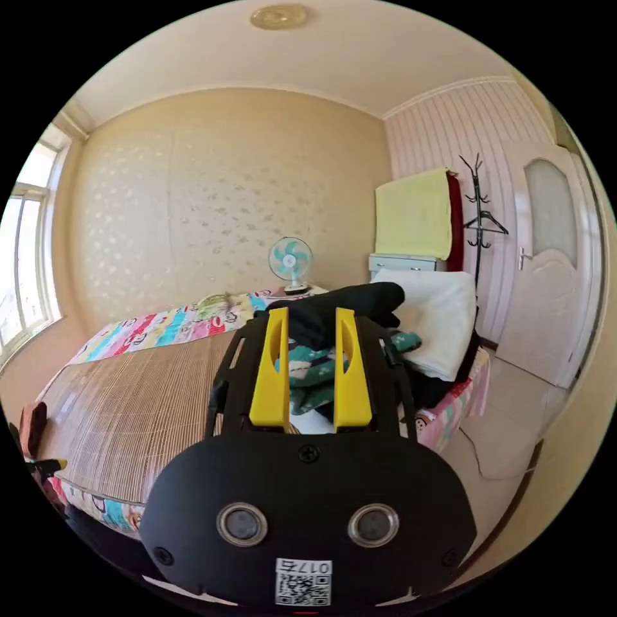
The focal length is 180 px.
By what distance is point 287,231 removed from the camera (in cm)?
152.7

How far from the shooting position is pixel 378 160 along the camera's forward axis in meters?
1.55

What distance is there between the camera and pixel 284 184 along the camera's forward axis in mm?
1360

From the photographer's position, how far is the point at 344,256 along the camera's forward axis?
1.83m

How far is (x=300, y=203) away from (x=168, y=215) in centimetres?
117.2

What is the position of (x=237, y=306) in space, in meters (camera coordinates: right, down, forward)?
(-0.504, -0.064, 1.243)

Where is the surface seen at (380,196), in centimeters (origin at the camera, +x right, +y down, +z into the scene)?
(80.0, -130.8, 163.1)

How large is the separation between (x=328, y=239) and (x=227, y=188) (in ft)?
3.46

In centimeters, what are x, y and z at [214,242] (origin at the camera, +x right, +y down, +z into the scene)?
(-78.4, -61.5, 133.0)

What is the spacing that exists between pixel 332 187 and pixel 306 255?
2.719ft

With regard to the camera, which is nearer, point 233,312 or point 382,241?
point 233,312

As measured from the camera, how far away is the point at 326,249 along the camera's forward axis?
172.6cm

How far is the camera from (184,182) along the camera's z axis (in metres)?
1.05

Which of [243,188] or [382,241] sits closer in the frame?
[243,188]

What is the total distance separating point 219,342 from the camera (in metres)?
0.83

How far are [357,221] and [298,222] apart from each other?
67.4 cm

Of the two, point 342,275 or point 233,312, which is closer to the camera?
point 233,312

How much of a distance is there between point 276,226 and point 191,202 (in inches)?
30.51

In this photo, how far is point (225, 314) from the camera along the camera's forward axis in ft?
3.68

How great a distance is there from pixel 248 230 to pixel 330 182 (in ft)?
3.07

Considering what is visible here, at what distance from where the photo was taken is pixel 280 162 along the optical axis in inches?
49.88
